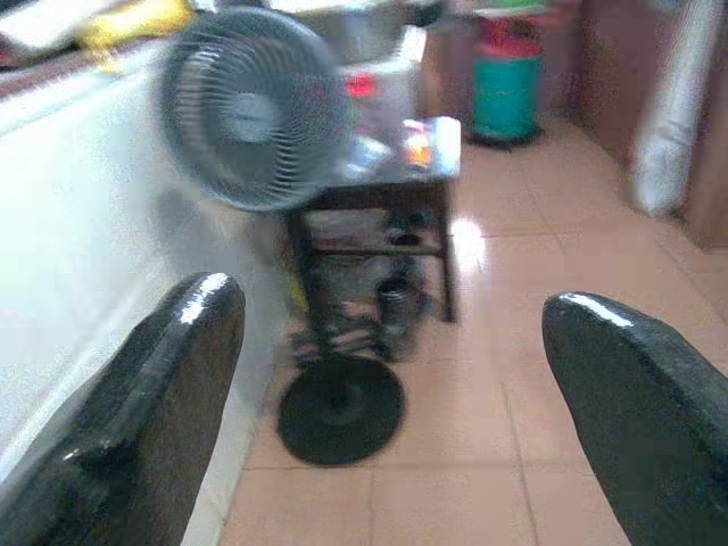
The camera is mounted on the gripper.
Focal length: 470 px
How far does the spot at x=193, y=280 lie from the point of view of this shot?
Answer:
Somewhere near 3.7in.
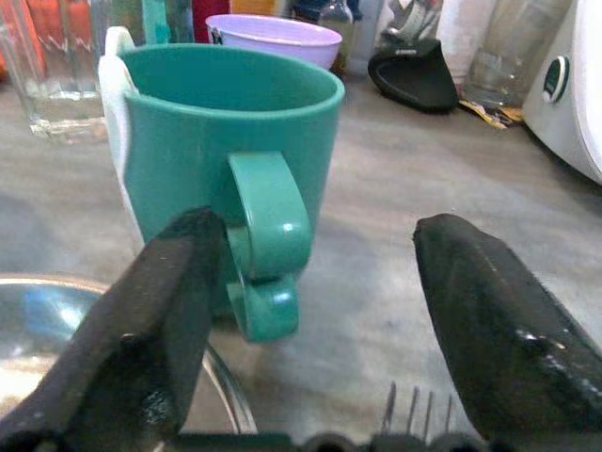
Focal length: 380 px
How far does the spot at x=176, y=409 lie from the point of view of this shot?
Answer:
Somewhere near 2.6in.
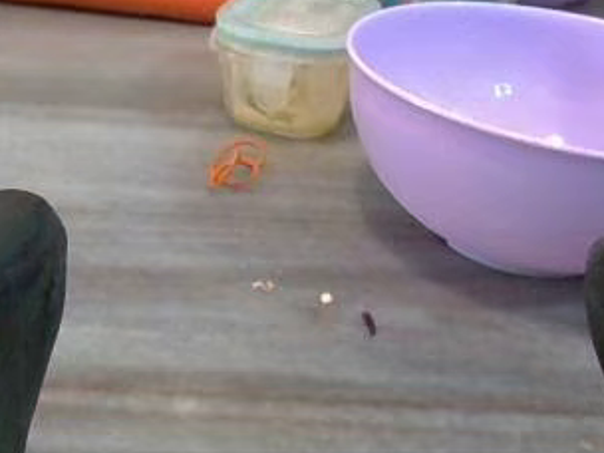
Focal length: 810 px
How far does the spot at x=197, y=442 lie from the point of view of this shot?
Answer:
Somewhere near 7.9in.
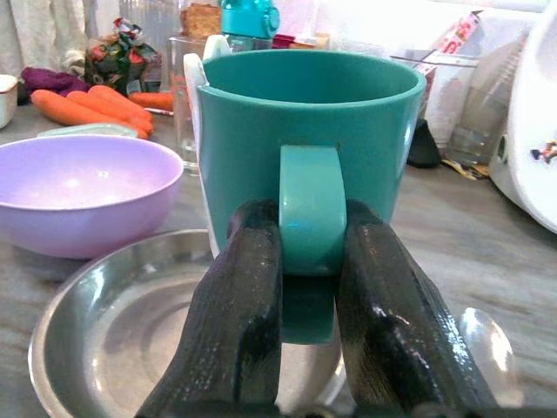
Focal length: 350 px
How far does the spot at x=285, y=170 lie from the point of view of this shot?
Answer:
Somewhere near 3.3in.
